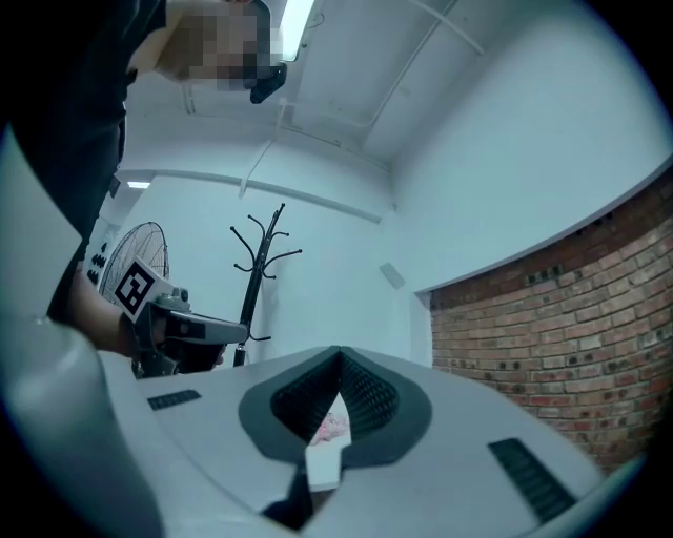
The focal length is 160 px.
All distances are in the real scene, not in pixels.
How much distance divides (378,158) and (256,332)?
220.4 centimetres

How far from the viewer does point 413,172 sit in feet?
4.25

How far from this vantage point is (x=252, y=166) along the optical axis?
3.770 ft

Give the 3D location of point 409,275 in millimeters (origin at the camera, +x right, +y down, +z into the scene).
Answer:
(544, 56, 1153)

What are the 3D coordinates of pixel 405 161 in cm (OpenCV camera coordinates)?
(72.0, -115.9, 144.4)

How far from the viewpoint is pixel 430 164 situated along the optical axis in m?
1.09

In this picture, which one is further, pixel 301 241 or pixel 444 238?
pixel 301 241

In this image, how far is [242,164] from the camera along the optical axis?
112.6cm

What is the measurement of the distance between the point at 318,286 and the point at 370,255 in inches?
20.41

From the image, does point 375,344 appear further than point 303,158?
No

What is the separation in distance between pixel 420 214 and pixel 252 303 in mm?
1316

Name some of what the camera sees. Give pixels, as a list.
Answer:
- pink flowers (331,426)

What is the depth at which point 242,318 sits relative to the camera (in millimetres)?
651

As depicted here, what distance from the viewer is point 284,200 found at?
3.931 ft

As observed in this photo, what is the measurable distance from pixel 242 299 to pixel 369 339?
0.88 m

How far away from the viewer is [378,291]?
47.29 inches

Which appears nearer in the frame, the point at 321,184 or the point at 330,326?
the point at 330,326

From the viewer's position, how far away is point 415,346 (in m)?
0.96
